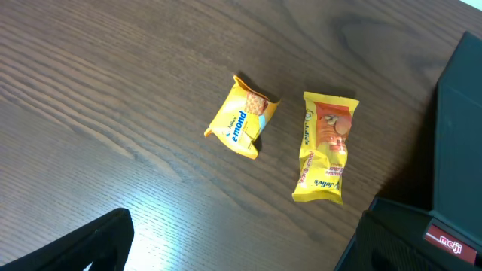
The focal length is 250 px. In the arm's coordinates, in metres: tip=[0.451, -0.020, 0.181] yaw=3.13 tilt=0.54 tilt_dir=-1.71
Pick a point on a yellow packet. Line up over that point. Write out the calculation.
Yellow packet: pixel (330, 109)
Where the gripper would land: (229, 177)
Offset right in the image ≈ 0.108 m
Offset up in the image ≈ 0.077 m
Image right, in the arm's axes = (cos(yaw), sin(yaw)) = (cos(3.13), sin(3.13)) = (-1.000, 0.012)
Image up, in the arm's axes = (-sin(yaw), cos(yaw)) = (-0.012, -1.000)
Move = offset right × image right + offset up × image up = 0.108 × (-1.000, 0.012) + 0.077 × (-0.012, -1.000) = (-0.109, -0.076) m
Target = tip + move = (0.451, -0.020) + (-0.109, -0.076) = (0.342, -0.096) m
Length of the move = √((-0.109)² + (-0.076)²) = 0.133 m
Already lined up (within 0.02 m)? 0.133 ≥ 0.02, so no
